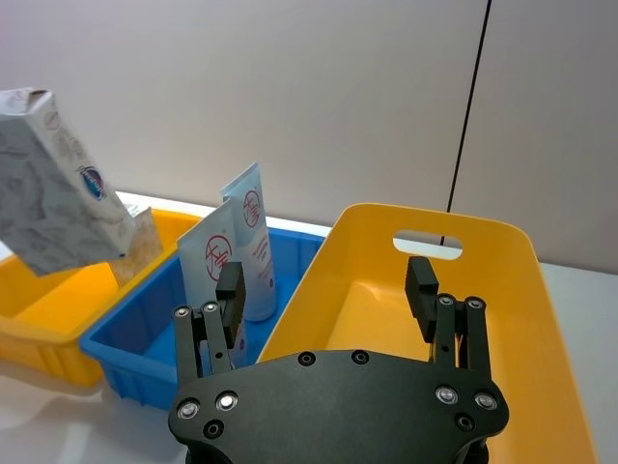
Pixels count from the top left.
What depth does the camera see point x=49, y=362 at in inches? 14.2 inches
What depth does the camera see point x=213, y=391 at in inches? 4.5 inches
What depth does the camera see point x=263, y=304 at in inches? 17.1 inches
What depth does the camera see point x=42, y=417 at in inches? 13.6 inches
What depth does the camera see point x=600, y=284 at in inches? 20.3 inches
What depth does the camera see point x=252, y=120 at in inches? 23.3 inches
depth of point x=387, y=27
I need it in inches. 18.6 inches
Let me check the distance from point x=252, y=120 to point x=600, y=284. I need it in inches. 21.7 inches
